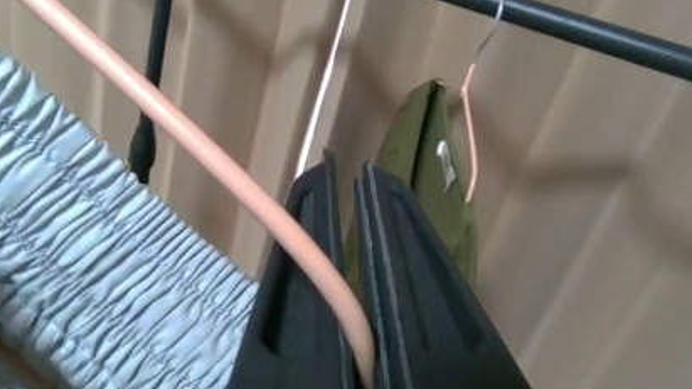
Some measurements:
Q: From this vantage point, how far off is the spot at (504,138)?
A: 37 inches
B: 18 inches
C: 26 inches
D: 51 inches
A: C
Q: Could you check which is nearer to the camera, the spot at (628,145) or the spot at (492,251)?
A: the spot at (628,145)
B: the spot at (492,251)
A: A
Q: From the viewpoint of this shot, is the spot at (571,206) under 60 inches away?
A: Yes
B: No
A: A
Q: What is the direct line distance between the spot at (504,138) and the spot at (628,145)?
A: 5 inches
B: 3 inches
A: A
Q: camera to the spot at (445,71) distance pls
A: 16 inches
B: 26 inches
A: B
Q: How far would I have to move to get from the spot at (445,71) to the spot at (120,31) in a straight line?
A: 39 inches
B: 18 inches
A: B
